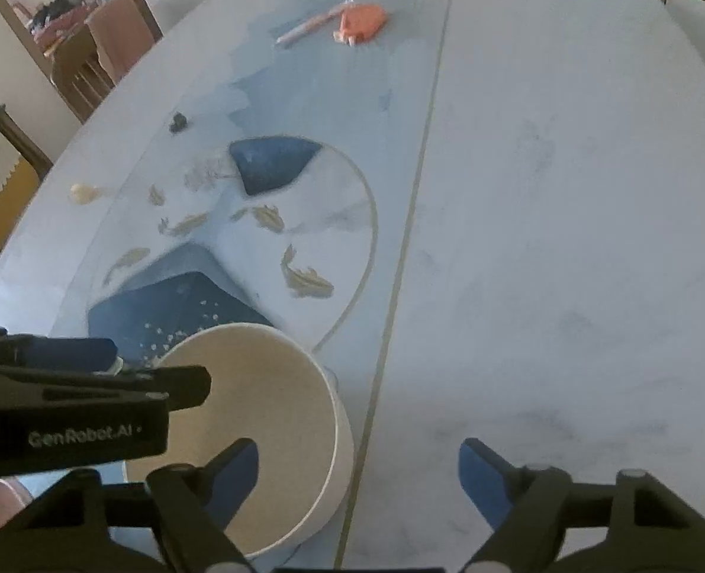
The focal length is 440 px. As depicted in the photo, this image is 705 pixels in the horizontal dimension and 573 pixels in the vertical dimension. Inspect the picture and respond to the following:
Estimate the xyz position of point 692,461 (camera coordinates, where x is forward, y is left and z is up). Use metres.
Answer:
(0.172, -0.186, -0.088)

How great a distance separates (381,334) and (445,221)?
9.1 centimetres

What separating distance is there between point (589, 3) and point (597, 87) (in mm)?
232

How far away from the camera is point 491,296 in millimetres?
251

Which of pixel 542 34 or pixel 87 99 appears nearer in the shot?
pixel 542 34

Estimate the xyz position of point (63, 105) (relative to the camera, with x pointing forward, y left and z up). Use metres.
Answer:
(1.805, 1.493, 1.000)

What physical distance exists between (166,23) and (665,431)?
4.770 feet

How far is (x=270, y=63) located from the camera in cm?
45.7

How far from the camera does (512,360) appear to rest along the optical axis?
0.748 ft

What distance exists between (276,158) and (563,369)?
272 millimetres

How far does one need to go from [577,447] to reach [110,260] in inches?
14.80

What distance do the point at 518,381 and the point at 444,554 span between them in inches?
3.92

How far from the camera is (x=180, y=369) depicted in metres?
0.171

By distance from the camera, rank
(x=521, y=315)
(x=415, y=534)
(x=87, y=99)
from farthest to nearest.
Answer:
(x=87, y=99)
(x=521, y=315)
(x=415, y=534)

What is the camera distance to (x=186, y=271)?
1.033 feet

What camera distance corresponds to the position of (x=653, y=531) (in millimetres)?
53

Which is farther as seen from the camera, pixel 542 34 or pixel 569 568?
pixel 542 34

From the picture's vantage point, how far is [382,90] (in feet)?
1.243

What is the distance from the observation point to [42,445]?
3.81 inches

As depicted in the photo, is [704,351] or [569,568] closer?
[569,568]

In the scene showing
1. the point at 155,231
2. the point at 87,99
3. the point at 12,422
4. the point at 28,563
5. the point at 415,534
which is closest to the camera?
the point at 28,563

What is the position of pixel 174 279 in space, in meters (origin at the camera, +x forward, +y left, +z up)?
(0.313, 0.133, 0.008)

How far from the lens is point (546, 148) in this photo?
0.304 metres
